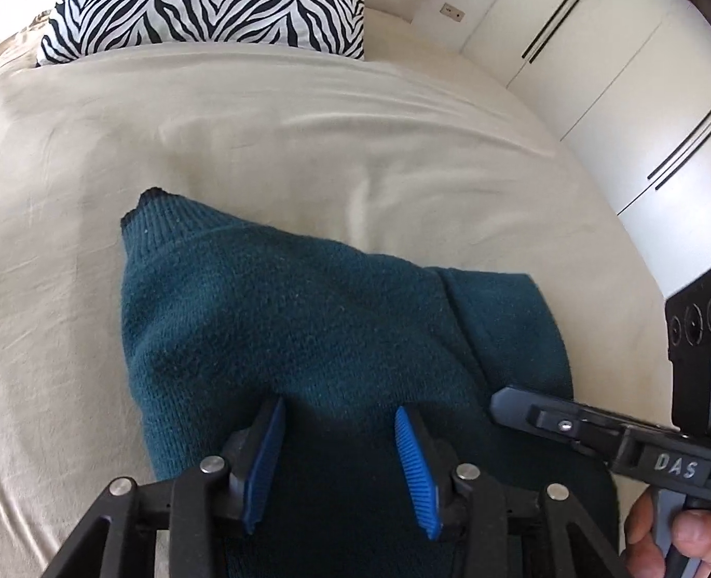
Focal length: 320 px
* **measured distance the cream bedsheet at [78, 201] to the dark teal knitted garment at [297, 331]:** 154 millimetres
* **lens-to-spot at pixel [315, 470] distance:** 96 millimetres
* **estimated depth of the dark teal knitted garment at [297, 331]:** 113 millimetres
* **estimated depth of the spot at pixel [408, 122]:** 313 millimetres
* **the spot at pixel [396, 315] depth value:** 136 millimetres
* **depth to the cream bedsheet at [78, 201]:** 127 millimetres
